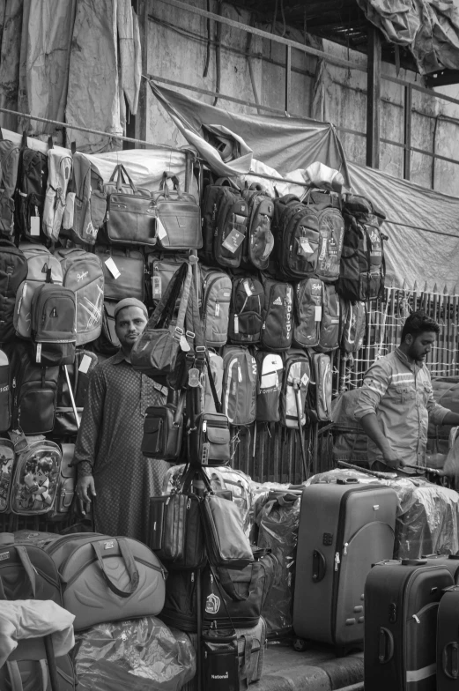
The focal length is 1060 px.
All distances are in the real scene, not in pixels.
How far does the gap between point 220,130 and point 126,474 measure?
4441 mm

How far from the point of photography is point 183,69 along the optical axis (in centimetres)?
1226

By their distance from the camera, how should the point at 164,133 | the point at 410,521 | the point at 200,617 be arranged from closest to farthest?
1. the point at 200,617
2. the point at 410,521
3. the point at 164,133

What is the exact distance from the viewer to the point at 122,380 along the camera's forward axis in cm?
632

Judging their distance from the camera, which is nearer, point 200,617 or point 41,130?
point 200,617

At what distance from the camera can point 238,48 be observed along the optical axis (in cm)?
1299

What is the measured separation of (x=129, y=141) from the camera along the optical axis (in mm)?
9133

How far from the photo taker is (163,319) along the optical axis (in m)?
5.63

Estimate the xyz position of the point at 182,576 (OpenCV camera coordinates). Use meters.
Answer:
(-0.24, 1.18, 5.42)

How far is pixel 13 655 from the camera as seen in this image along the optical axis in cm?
423

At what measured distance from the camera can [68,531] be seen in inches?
293

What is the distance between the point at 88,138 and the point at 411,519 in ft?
14.7

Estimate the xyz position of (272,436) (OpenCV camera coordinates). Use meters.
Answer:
(0.40, 0.85, 9.92)

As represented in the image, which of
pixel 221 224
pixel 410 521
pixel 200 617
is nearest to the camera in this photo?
pixel 200 617

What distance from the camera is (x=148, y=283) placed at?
8.57 metres

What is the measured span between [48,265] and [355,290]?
3.53m

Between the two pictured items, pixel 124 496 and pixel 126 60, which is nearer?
pixel 124 496

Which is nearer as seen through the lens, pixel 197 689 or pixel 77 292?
pixel 197 689

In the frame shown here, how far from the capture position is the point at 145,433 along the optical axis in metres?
5.34

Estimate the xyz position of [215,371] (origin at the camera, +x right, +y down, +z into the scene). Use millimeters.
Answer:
(-118, 217, 8852)

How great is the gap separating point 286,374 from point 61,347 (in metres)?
2.73

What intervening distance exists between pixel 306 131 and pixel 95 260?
372 cm

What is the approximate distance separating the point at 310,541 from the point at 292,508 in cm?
40
